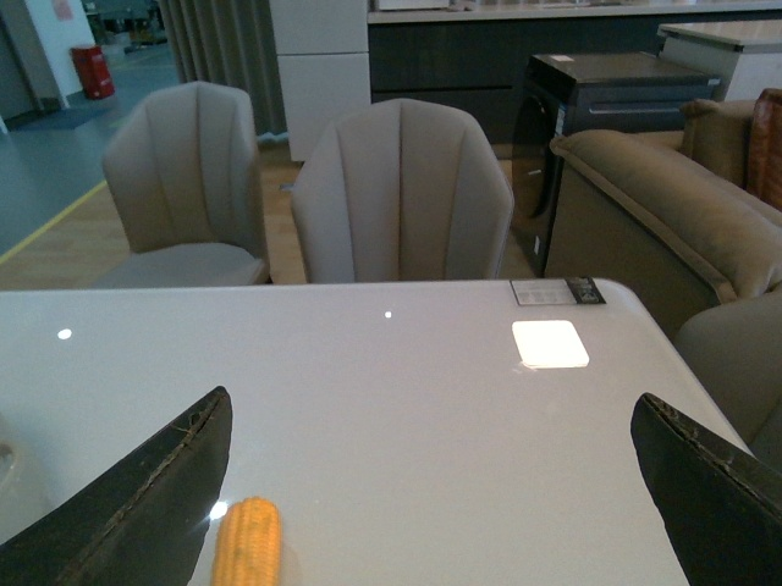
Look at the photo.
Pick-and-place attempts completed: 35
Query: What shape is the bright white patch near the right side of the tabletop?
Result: It is roughly a four-sided shape, like a square with rounded corners.
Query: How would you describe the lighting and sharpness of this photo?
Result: Dim indoor light, slightly soft and grainy
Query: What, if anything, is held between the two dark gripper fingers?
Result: The gripper isn't holding anything; its fingers are open and apart.
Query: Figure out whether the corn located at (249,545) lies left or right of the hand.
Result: left
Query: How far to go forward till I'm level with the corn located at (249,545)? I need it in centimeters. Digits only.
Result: 13.8
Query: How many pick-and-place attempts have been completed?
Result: 35 attempts
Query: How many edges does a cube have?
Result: 12 edges
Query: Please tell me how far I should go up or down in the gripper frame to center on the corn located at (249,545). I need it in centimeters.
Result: down: 26.1
